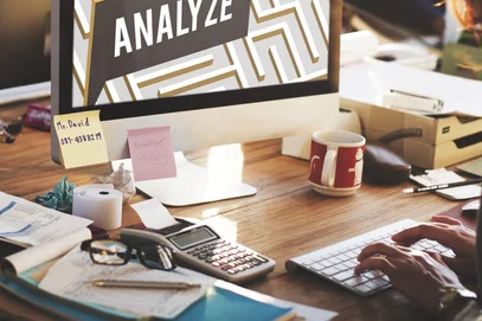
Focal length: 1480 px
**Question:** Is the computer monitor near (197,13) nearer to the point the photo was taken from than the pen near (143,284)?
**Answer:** No

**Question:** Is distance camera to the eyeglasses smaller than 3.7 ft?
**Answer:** No

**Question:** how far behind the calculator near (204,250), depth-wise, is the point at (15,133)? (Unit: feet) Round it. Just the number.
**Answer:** 2

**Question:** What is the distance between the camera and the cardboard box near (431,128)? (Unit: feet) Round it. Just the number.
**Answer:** 8

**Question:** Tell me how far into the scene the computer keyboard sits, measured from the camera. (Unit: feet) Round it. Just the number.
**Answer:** 7

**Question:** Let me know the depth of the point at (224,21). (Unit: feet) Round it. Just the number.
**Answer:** 8

